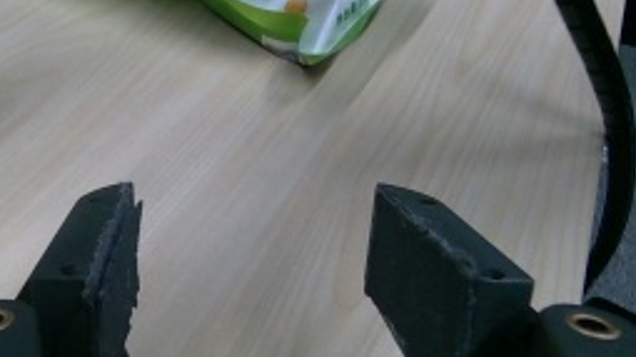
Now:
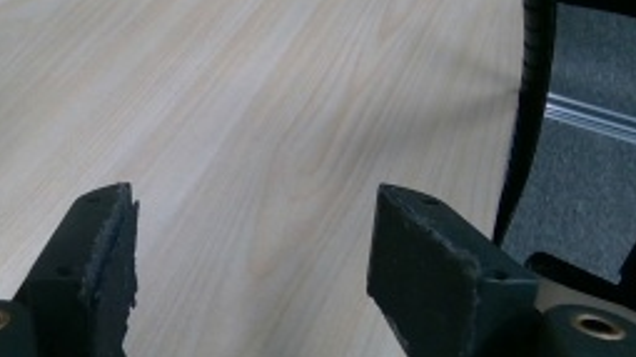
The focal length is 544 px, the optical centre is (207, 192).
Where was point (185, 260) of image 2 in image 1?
[271, 286]
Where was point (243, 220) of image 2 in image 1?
[327, 249]
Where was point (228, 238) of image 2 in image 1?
[313, 266]
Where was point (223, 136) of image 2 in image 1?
[304, 161]
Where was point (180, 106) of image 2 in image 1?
[261, 128]
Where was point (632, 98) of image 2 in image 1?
out of view
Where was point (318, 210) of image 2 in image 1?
hidden
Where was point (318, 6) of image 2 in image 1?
[394, 36]
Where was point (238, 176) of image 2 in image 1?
[321, 203]
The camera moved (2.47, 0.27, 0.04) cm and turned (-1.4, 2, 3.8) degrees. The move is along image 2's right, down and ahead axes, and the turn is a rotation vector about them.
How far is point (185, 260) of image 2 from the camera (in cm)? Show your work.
In image 1: (271, 286)
Lens distortion: small
With the camera's turn undone = (271, 286) rotated by (1.4, -2, -3.8) degrees = (257, 268)
Shift in x = 257 − 185 = 72 px
Pixels from centre = 257 − 207 = 50 px
Depth = (focal length × move right − pixels from centre × move ahead) / shift = (544 × 2.47 − 50 × 0.04) / 72 = (1343.68 − 2) / 72 = 1341.68 / 72 = 18.6 cm
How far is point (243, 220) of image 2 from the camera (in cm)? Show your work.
In image 1: (327, 249)
Lens distortion: small
With the camera's turn undone = (327, 249) rotated by (1.4, -2, -3.8) degrees = (310, 228)
Shift in x = 310 − 243 = 67 px
Pixels from centre = 310 − 207 = 103 px
Depth = (focal length × move right − pixels from centre × move ahead) / shift = (544 × 2.47 − 103 × 0.04) / 67 = (1343.68 − 4.12) / 67 = 1339.56 / 67 = 20.0 cm
